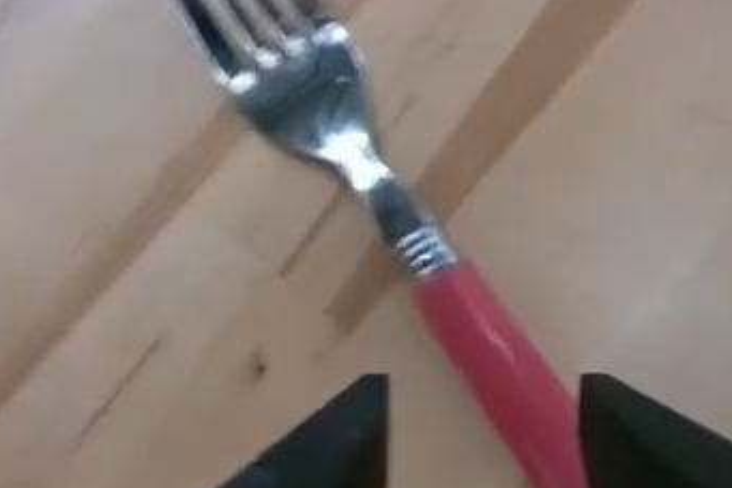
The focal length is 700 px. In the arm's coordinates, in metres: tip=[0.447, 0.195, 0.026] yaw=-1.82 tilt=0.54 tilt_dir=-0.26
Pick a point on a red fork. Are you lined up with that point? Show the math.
Red fork: at (385, 216)
Where the gripper would land: (482, 408)
Error right in the image ≈ -0.019 m
Error up in the image ≈ 0.038 m
Image right, in the arm's axes = (cos(yaw), sin(yaw)) = (cos(-1.82), sin(-1.82)) = (-0.247, -0.969)
Image up, in the arm's axes = (-sin(yaw), cos(yaw)) = (0.969, -0.247)
Move = error right * image right + error up * image up = -0.019 * (-0.247, -0.969) + 0.038 * (0.969, -0.247) = (0.042, 0.009) m
New position = tip + move = (0.447, 0.195) + (0.042, 0.009) = (0.489, 0.204) m
Length of the move = sqrt(0.042^2 + 0.009^2) = 0.043 m
Lined up (within 0.02 m)? 0.043 >= 0.02, so no
